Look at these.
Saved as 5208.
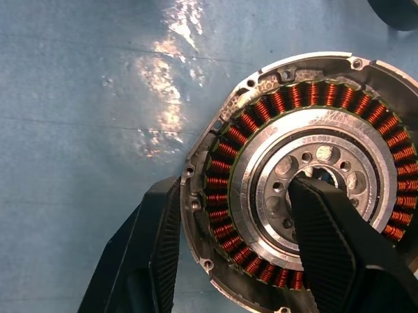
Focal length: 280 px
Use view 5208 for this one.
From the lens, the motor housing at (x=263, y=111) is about 10 cm away.
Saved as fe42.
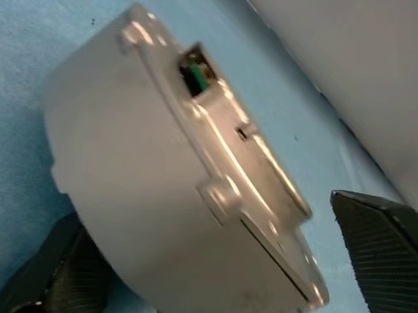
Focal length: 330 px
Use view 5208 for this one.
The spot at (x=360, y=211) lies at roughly 11 cm from the camera.
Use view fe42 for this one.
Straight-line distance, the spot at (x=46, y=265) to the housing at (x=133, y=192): 2 cm.
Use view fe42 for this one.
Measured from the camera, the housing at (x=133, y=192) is 7 cm away.
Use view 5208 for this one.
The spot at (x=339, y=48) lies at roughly 15 cm from the camera.
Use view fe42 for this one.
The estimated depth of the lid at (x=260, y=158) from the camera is 8 cm.
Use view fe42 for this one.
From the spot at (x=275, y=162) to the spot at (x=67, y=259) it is 5 cm.
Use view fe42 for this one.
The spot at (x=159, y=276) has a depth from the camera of 7 cm.
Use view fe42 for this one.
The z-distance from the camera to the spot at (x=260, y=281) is 7 cm.
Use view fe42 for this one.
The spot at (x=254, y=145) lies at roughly 8 cm from the camera.
